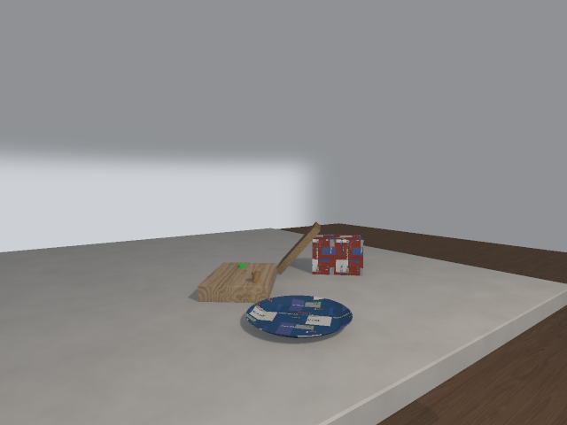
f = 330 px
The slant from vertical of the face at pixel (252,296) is 0 degrees.
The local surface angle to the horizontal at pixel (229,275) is 0 degrees.
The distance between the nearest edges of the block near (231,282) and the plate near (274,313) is 0.012m.
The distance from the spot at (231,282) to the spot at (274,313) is 0.108m.
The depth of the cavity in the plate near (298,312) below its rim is 0.009m.
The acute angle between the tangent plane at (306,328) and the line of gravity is 90 degrees.
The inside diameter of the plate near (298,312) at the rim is 0.139m.
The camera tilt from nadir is 85 degrees.
